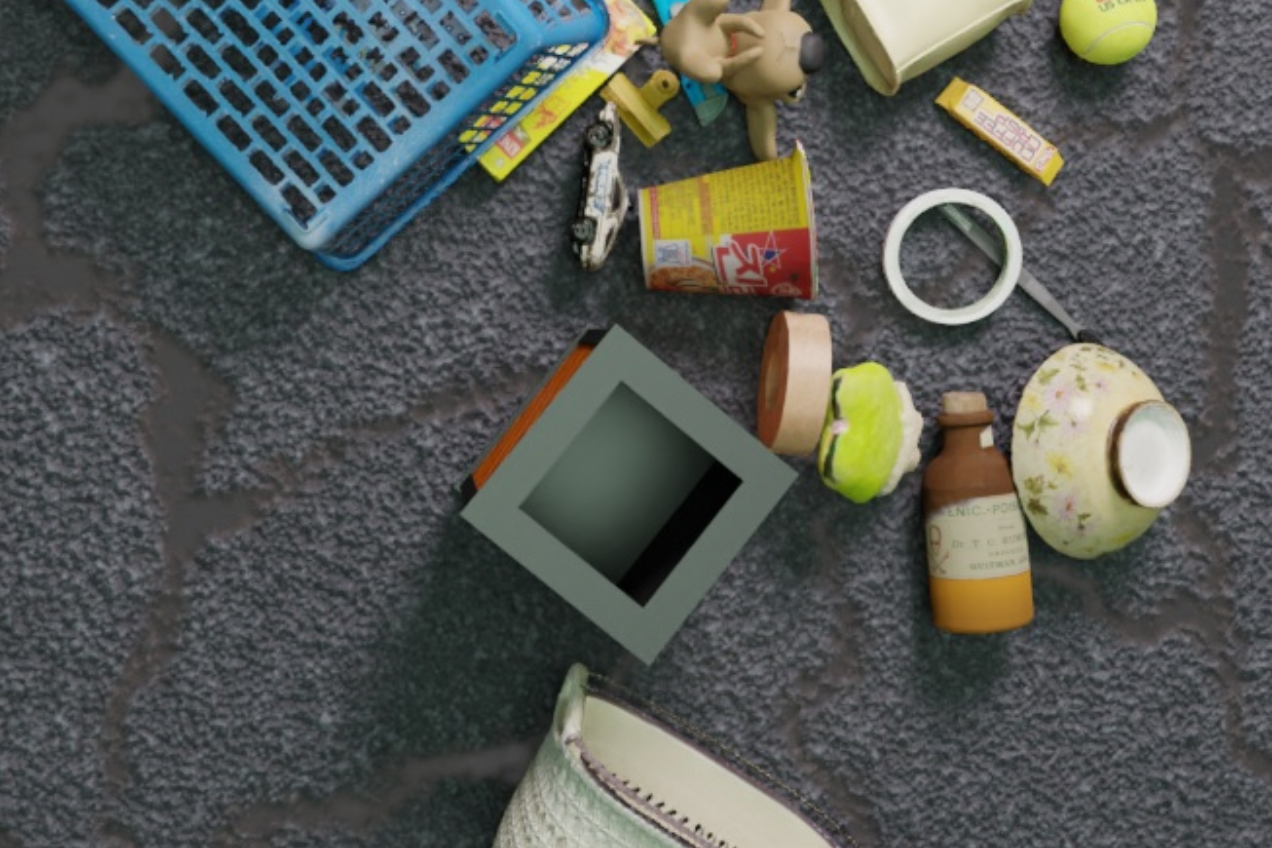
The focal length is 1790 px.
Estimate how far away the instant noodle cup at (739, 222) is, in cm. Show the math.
Opposite edges: (637, 219), (814, 219)
Real span across the line of sight ~ 11.6 cm
Span in the image = 814 - 637 = 177 px
Depth = focal length * real span / span in the image = 1790 * 11.6 / 177 = 117.3 cm
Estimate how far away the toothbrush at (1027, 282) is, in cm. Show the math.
Opposite edges: (950, 203), (1094, 342)
Real span across the line of sight ~ 14.0 cm
Span in the image = sqrt((1094 - 950)**2 + (342 - 203)**2) = 200 px
Depth = focal length * real span / span in the image = 1790 * 14.0 / 200 = 125.3 cm
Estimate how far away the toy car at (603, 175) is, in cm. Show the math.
Opposite edges: (614, 104), (588, 270)
Real span across the line of sight ~ 11.1 cm
Span in the image = sqrt((614 - 588)**2 + (270 - 104)**2) = 168 px
Depth = focal length * real span / span in the image = 1790 * 11.1 / 168 = 118.3 cm
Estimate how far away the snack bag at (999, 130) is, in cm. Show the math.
Opposite edges: (945, 87), (1059, 172)
Real span across the line of sight ~ 9.9 cm
Span in the image = sqrt((1059 - 945)**2 + (172 - 87)**2) = 142 px
Depth = focal length * real span / span in the image = 1790 * 9.9 / 142 = 124.8 cm
